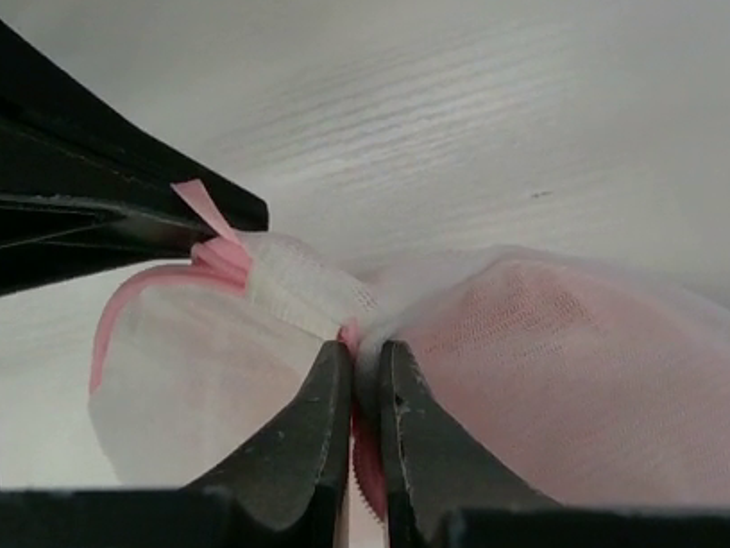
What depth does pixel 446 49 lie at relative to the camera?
26.3 centimetres

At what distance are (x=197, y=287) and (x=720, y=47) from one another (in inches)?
7.28

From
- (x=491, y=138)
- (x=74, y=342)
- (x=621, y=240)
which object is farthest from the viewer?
(x=74, y=342)

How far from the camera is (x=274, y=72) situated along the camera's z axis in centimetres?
29.2

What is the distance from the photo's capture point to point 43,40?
343mm

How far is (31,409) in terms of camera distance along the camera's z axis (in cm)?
33.0

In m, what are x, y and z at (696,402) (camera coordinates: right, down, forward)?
(0.101, 0.039, 0.209)

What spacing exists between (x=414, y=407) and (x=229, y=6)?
24.9cm

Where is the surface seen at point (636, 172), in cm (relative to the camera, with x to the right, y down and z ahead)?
(9.2, -3.4, 23.4)

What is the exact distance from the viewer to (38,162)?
13.9 centimetres

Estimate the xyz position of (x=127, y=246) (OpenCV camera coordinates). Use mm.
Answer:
(-58, -7, 174)

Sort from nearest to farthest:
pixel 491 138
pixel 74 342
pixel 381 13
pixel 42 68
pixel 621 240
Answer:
pixel 42 68 → pixel 621 240 → pixel 491 138 → pixel 381 13 → pixel 74 342

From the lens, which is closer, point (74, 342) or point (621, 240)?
point (621, 240)

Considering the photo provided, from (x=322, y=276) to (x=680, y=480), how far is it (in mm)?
131

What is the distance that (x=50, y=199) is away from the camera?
5.53 inches

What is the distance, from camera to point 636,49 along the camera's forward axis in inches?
9.32

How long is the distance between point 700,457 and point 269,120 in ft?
0.664

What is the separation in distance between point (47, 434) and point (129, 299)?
6.74 inches

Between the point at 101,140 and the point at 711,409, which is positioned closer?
the point at 101,140

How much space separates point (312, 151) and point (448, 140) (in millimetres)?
57

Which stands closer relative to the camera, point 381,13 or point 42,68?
point 42,68

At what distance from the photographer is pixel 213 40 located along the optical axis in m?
0.305

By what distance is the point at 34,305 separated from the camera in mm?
333
